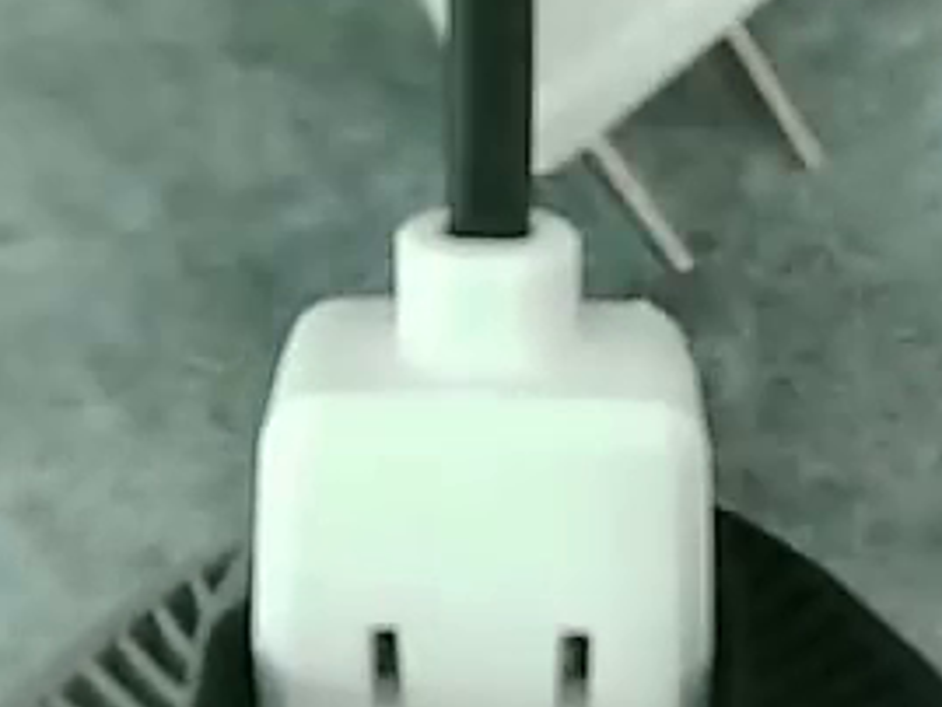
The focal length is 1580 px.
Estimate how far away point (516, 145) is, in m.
0.097
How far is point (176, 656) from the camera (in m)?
0.105
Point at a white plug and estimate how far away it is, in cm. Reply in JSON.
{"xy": [485, 498], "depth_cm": 9.9}
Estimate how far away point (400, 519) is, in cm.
10.0
